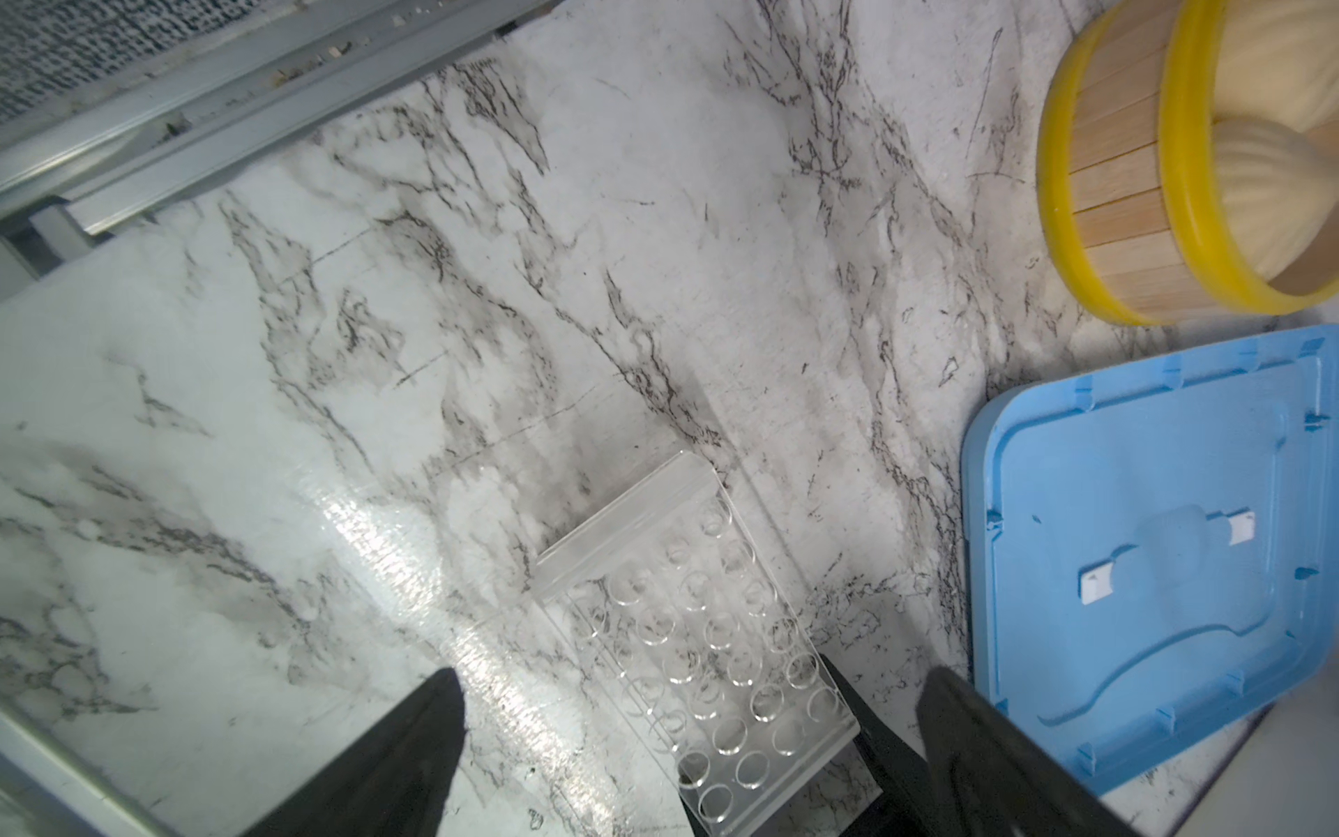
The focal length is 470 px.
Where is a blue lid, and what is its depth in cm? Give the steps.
Location: (1151, 515)
Endpoints: (1147, 359), (1173, 754)
Apparent span = sqrt((1173 - 1147)**2 + (754 - 359)**2) = 396 px
True span ~ 24.8 cm
Depth = focal length * true span / apparent span = 470 * 24.8 / 396 = 29.4 cm
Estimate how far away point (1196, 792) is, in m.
0.350
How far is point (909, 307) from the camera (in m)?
0.230
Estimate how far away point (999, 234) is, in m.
0.241
